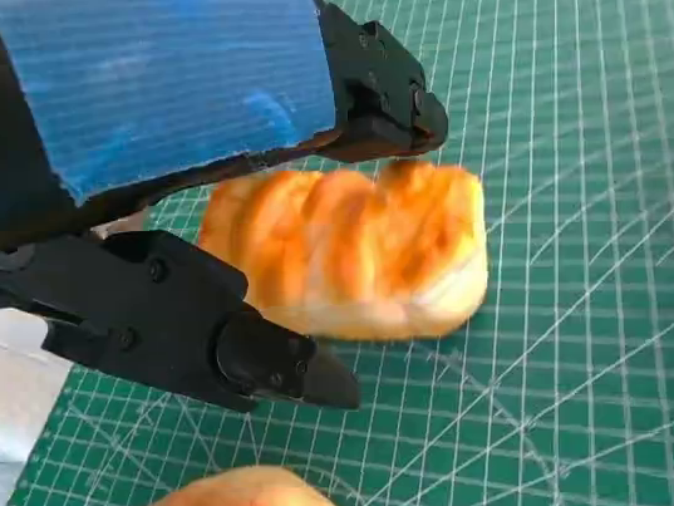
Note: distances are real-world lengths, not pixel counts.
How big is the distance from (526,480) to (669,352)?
0.198ft

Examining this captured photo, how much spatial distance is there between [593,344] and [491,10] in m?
0.205

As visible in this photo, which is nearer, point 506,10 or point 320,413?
point 320,413

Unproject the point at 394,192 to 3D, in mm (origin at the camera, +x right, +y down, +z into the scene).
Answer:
(17, -18, 149)

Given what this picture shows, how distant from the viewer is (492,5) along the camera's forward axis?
0.921 feet

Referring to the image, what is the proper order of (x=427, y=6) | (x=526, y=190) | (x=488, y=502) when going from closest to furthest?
(x=488, y=502), (x=526, y=190), (x=427, y=6)

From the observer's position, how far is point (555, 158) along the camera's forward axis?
206 millimetres

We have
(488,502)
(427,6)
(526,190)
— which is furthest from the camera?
(427,6)

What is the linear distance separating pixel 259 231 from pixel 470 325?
0.082 m

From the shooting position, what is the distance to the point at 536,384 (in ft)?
0.513

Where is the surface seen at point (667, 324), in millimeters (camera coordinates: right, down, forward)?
(106, 23, 153)

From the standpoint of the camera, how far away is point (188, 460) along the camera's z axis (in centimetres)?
18.2

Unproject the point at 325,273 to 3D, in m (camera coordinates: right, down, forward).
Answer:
(-0.003, 0.006, 0.144)

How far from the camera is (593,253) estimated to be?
6.93 inches

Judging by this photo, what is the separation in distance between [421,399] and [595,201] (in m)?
0.102

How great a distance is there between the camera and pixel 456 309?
5.58 inches

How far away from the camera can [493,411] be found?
156 mm

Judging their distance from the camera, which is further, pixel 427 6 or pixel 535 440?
pixel 427 6

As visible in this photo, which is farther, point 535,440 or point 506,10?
point 506,10

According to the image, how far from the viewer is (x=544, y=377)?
0.515ft

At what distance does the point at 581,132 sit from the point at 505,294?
0.279ft

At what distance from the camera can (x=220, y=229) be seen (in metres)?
0.161

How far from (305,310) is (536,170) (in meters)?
0.121
